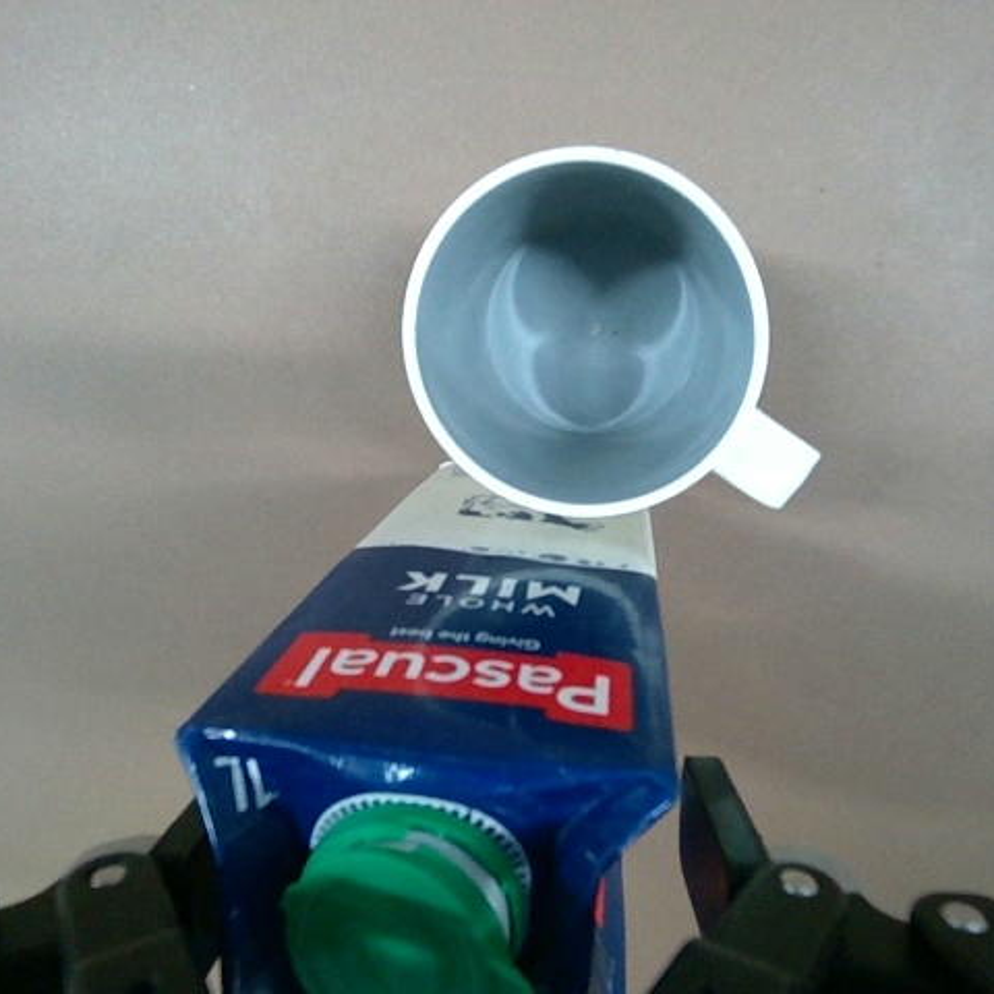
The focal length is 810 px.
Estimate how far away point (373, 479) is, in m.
0.295
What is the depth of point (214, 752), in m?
0.111
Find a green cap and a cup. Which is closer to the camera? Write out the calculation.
Green cap: pixel (404, 901), depth ≈ 10.0 cm
Cup: pixel (589, 326), depth ≈ 27.3 cm
Depths: 10.0 < 27.3
Answer: green cap
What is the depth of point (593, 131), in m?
0.259
